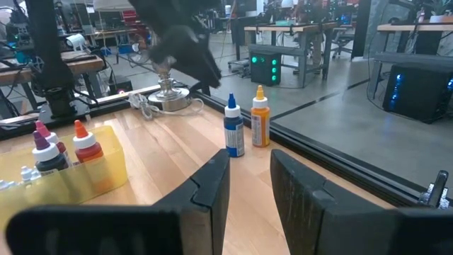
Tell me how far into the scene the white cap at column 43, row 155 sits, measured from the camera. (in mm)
Roughly 310 millimeters
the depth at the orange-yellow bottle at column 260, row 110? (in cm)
Roughly 42.7 centimeters
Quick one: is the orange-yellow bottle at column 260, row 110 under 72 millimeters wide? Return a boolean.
True
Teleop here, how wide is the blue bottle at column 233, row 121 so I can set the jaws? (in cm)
Roughly 3.4 centimeters
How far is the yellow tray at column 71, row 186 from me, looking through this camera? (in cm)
Roughly 32.7 centimeters
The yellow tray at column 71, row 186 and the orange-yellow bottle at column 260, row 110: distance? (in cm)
Roughly 32.6 centimeters
